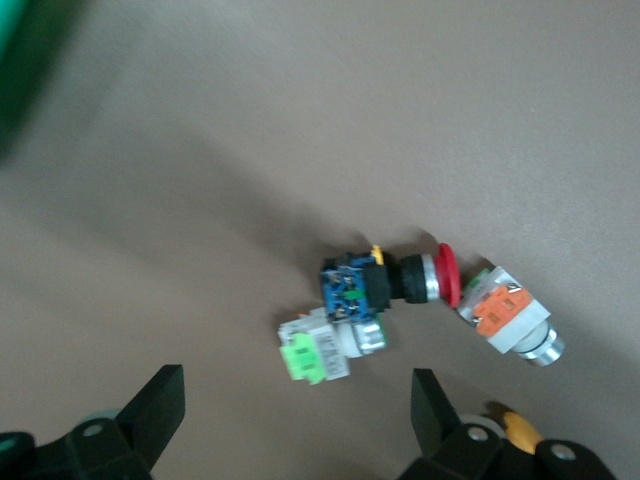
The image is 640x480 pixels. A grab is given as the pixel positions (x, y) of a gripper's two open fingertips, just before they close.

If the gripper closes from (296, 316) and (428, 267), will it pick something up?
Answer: No

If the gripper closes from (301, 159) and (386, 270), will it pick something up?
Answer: No

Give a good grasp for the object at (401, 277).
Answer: [[319, 244], [396, 339]]

